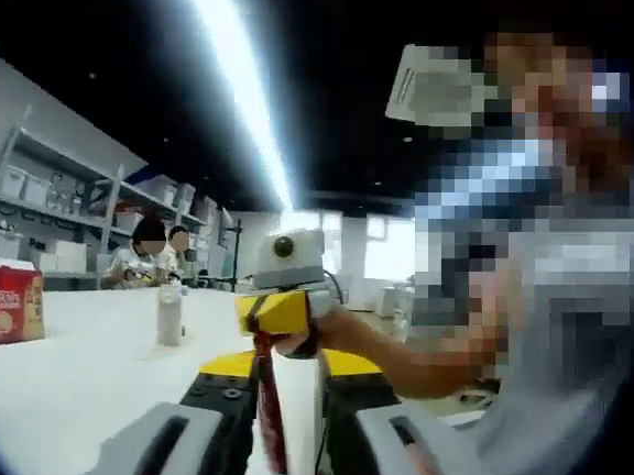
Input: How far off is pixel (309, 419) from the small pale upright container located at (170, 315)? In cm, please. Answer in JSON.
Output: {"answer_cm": 45.1}
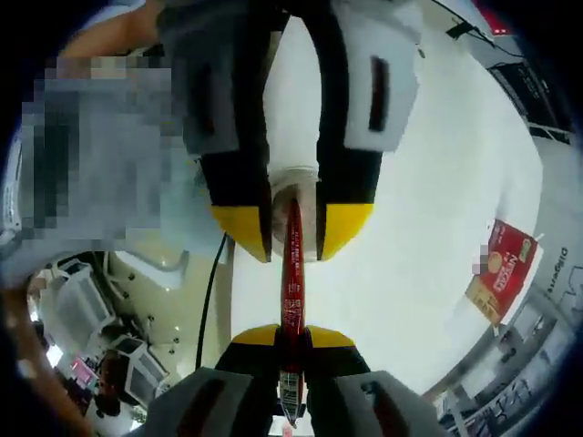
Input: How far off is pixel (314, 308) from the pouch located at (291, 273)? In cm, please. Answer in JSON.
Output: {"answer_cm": 28.6}
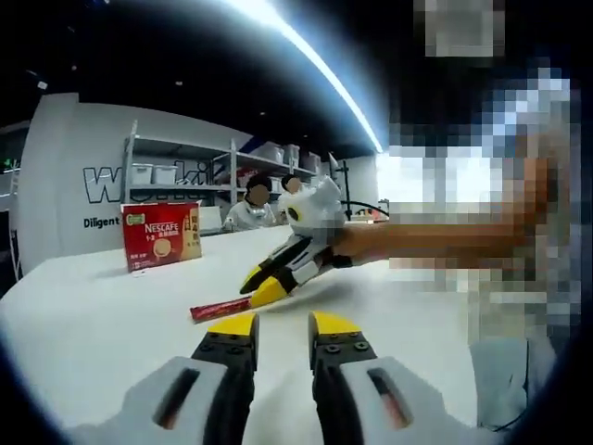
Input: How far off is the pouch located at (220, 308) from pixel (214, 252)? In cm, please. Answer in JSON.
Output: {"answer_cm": 46.4}
